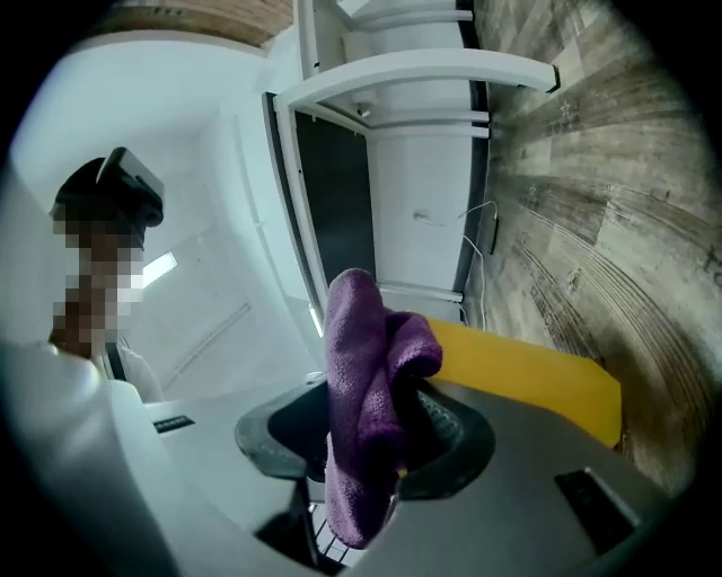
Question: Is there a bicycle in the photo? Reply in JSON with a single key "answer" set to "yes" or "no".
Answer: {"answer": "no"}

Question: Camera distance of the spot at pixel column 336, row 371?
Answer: 8.5cm

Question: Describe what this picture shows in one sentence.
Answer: A fisheye view, turned on its side, shows a gripper holding a purple cloth in a room with a wood-look floor and white furniture, with a person wearing dark headgear at the left.

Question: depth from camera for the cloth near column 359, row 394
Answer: 7.8cm

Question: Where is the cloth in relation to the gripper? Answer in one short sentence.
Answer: The cloth is between the jaws of the gripper.

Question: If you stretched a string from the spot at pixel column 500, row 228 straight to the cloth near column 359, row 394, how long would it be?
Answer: 81.8cm

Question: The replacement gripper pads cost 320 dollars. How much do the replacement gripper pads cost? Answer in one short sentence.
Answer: The replacement gripper pads cost 320 dollars.

